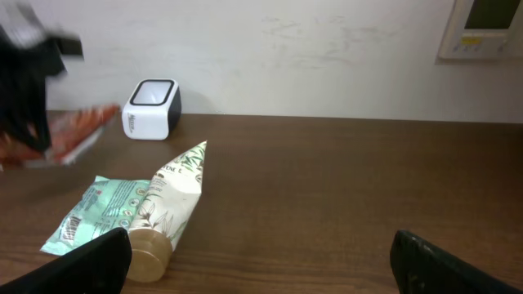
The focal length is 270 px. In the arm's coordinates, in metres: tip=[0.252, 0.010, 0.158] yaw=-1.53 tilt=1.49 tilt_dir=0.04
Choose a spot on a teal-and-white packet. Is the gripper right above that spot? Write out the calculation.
Teal-and-white packet: pixel (106, 209)
Going straight down, the gripper lands: below the image
Gap right in the image: about -0.177 m
Gap up in the image: about 0.161 m
Image right, in the arm's axes = (cos(yaw), sin(yaw)) = (cos(-1.53), sin(-1.53)) = (0.041, -0.999)
Image up, in the arm's axes = (-sin(yaw), cos(yaw)) = (0.999, 0.041)
Move = gap right * image right + gap up * image up = -0.177 * (0.041, -0.999) + 0.161 * (0.999, 0.041) = (0.154, 0.183) m
Target = tip + move = (0.252, 0.010) + (0.154, 0.183) = (0.406, 0.193) m
Distance to move = sqrt(0.154^2 + 0.183^2) = 0.239 m
Lined up (within 0.02 m)? 0.239 >= 0.02, so no
